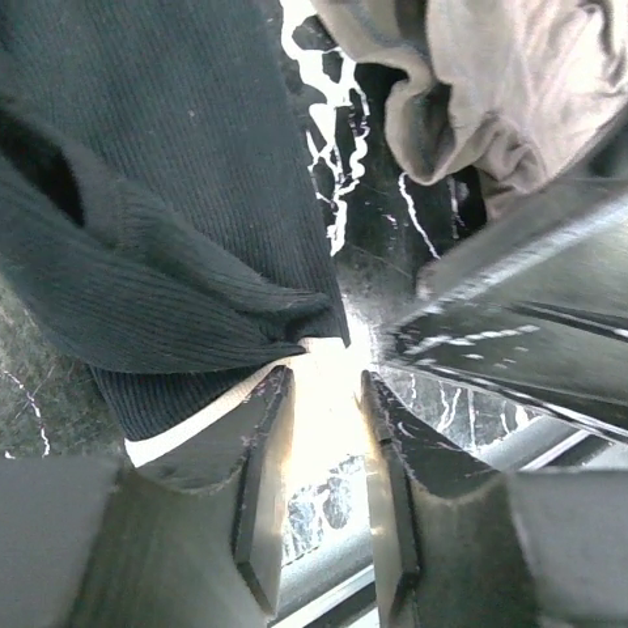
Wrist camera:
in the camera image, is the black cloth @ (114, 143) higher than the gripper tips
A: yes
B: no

A

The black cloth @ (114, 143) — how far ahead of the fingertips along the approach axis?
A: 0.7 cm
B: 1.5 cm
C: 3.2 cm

C

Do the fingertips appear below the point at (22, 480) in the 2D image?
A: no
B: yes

A

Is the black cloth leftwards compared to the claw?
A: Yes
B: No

A

